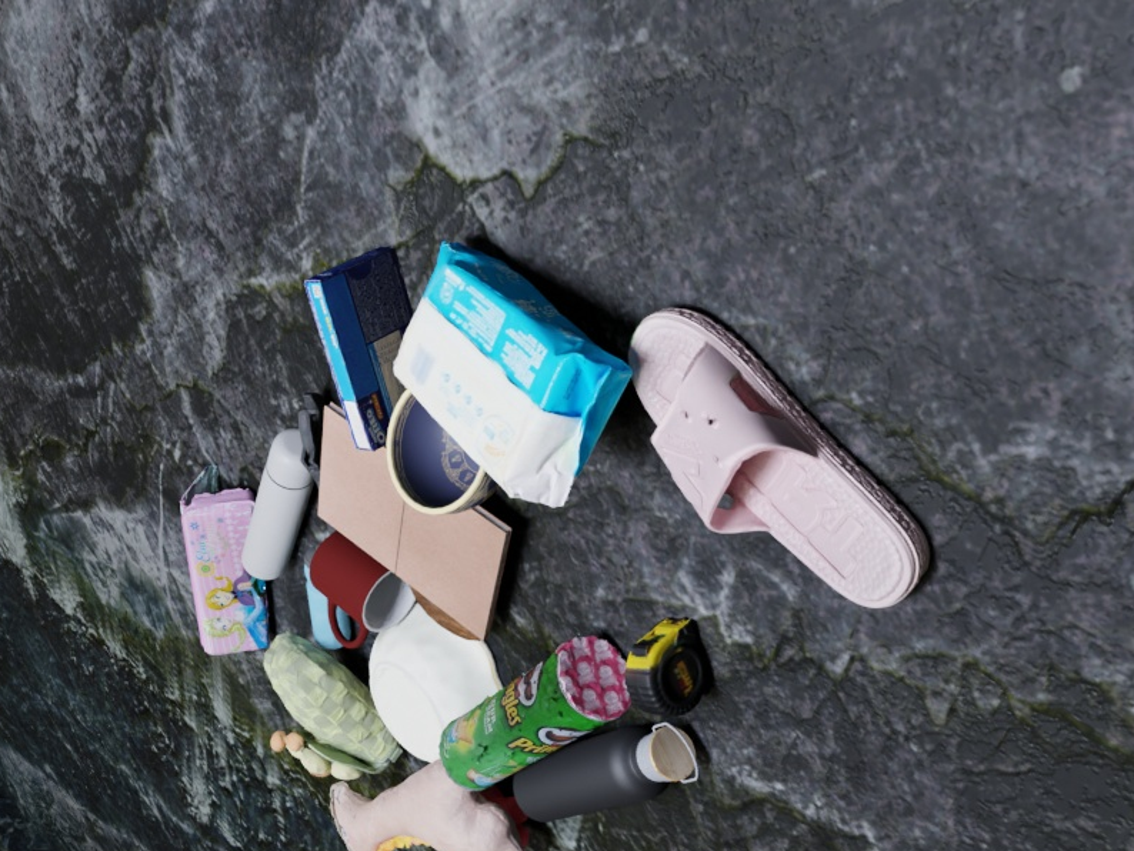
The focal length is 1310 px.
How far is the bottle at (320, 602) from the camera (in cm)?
139.0
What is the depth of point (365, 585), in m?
1.244
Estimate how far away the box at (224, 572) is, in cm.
153.8
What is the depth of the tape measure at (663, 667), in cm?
98.8
